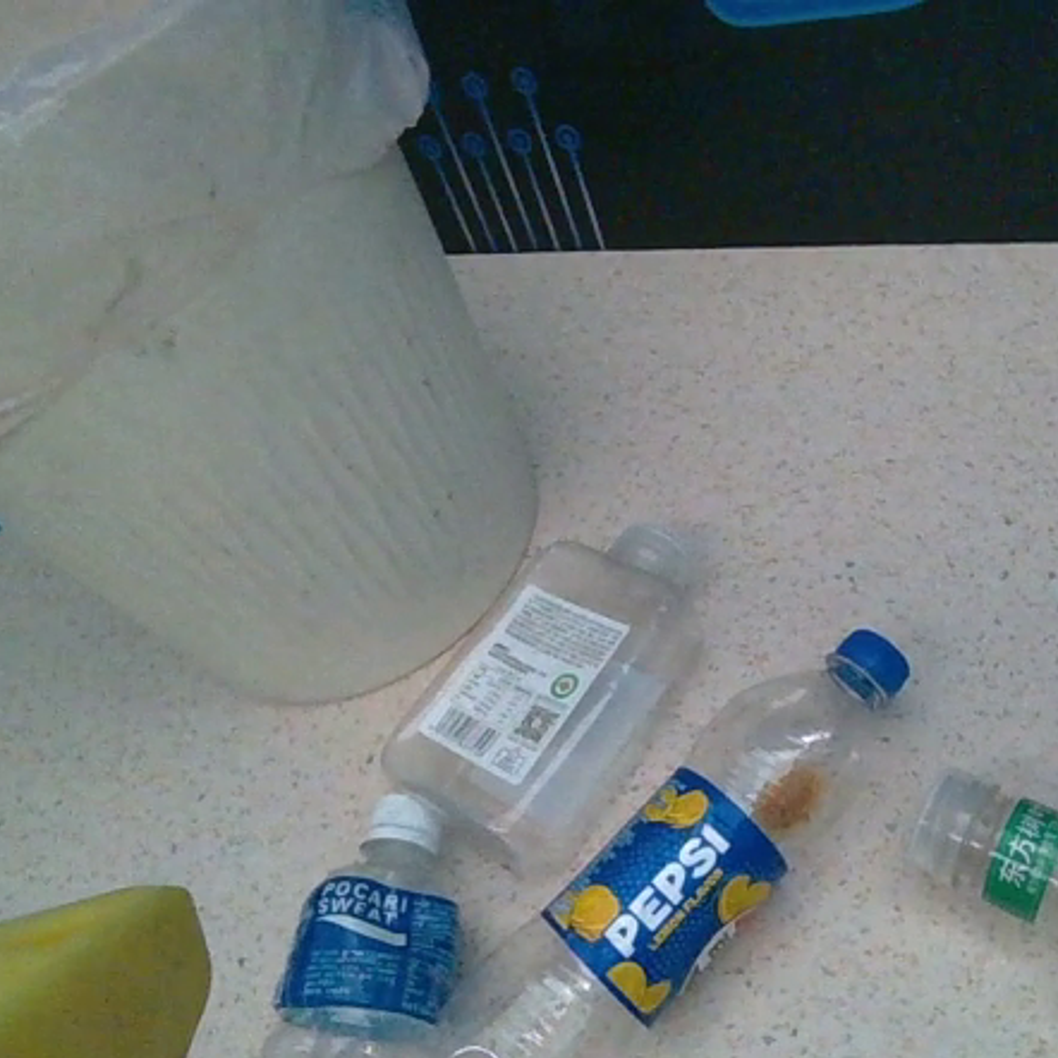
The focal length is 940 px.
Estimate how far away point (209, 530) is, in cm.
37.0
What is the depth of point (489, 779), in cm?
37.8
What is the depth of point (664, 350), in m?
0.59
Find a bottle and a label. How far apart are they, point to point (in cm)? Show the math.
Bottle: at (542, 1016), depth ≈ 31.8 cm
Label: at (690, 862), depth ≈ 33.2 cm
Gap across the image ≈ 7.1 cm
Depth gap = 33.2 − 31.8 = 1.4 cm
Total distance = √(gap across the image² + depth gap²) = √(7.1² + 1.4²) = 7.2 cm
